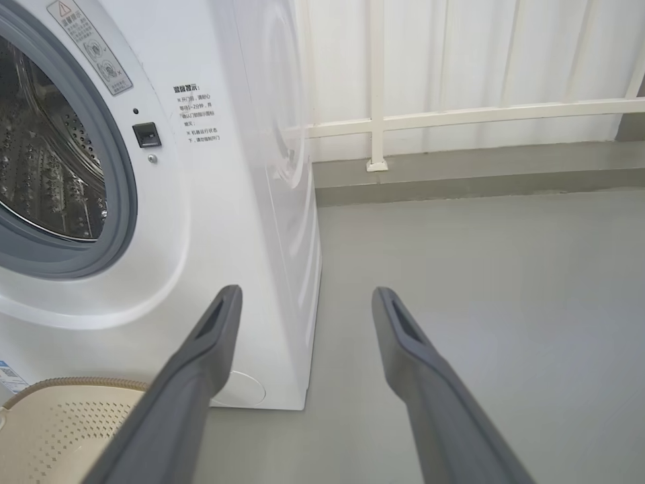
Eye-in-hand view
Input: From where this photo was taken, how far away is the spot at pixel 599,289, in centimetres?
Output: About 67.8cm
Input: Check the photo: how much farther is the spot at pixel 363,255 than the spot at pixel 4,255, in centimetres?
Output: About 46.5cm
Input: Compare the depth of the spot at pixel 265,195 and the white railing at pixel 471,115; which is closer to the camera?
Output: The spot at pixel 265,195
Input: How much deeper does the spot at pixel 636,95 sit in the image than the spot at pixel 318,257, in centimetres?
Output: About 24.1cm
